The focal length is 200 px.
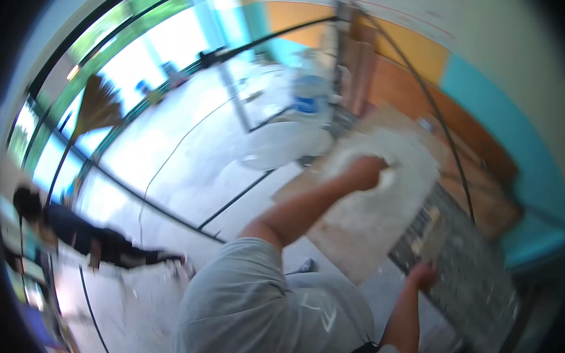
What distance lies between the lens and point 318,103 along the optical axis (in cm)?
71.5

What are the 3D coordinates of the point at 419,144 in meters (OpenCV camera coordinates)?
(0.588, -0.142, 0.676)

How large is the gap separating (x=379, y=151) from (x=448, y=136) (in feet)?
1.060

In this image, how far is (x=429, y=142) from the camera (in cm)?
68.8

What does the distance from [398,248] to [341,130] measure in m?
0.532

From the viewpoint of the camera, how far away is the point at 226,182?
71.32 inches

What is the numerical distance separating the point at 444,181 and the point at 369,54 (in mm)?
1309

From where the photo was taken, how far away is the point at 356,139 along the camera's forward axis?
0.755m

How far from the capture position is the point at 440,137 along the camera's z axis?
3.226 ft

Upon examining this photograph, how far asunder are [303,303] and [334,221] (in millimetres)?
428

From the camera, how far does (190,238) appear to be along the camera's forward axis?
149.6 centimetres

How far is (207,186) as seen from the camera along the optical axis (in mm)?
1823

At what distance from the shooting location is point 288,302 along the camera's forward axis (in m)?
0.197

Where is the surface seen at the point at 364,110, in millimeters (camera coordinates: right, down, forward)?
(767, -630, 1636)

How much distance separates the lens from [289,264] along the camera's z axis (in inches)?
49.95

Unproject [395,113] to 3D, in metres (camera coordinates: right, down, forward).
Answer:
(0.531, -0.303, 0.773)
